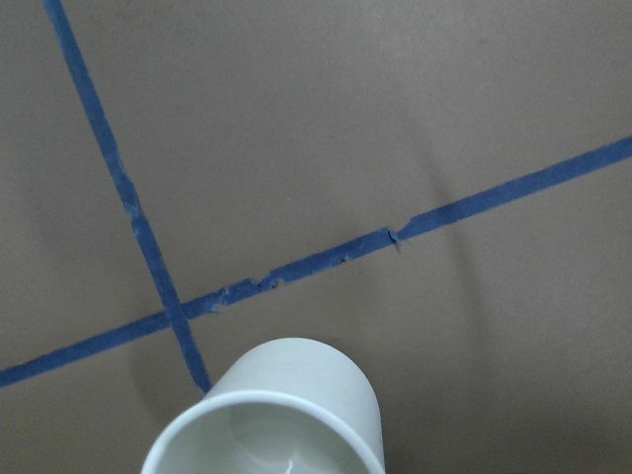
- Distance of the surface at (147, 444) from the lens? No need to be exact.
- Around 257 mm.
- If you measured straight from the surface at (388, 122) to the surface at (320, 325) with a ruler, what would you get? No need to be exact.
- Somewhere around 111 mm.
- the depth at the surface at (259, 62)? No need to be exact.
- It's about 238 mm away.
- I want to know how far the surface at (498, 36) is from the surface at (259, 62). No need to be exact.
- Somewhere around 120 mm.
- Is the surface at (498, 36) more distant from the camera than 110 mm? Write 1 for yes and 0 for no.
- 1
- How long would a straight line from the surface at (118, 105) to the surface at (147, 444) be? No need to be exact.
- Straight line: 190 mm.
